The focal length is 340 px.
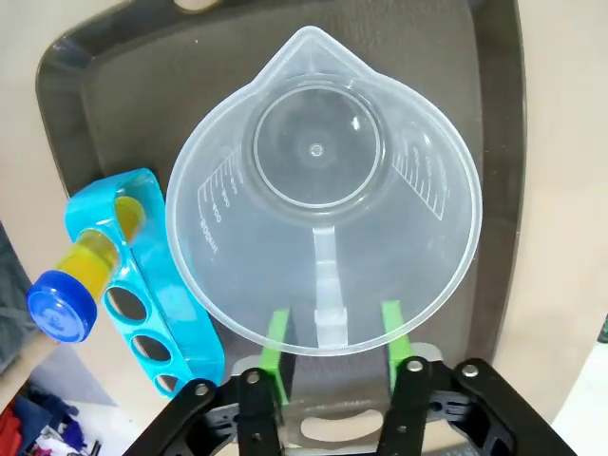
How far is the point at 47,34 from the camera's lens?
0.160 meters

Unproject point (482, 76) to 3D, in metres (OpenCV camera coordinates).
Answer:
(0.108, -0.096, 0.177)

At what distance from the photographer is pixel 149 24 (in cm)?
15.9

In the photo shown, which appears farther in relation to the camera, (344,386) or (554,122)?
(344,386)

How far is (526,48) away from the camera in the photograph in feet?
0.558

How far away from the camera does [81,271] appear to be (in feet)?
0.438

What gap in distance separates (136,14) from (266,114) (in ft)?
0.322

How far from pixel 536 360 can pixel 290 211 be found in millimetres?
325

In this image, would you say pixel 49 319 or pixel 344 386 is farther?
pixel 344 386

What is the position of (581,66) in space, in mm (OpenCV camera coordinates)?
(200, -121, 170)

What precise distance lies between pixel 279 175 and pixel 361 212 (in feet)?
0.177

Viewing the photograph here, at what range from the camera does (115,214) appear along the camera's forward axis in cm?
16.2

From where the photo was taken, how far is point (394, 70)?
180mm

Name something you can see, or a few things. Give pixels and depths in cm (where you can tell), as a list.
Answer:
- blue holed rack (161, 294): 20.2 cm
- beaker (317, 180)

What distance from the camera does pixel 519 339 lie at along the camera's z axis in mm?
290

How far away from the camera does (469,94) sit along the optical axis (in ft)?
0.603

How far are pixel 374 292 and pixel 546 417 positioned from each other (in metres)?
0.490

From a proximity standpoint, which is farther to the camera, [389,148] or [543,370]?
[543,370]
